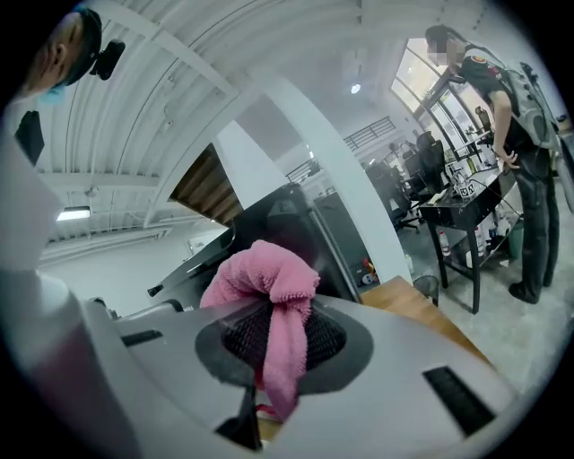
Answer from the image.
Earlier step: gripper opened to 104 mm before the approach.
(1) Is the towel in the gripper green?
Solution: No, it's pink.
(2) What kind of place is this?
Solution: An indoor workshop or office space.
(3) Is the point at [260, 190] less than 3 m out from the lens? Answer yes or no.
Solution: yes
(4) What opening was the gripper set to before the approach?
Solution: 104 mm
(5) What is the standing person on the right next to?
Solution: A dark table.
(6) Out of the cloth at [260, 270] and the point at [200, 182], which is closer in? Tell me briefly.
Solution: That's the cloth at [260, 270].
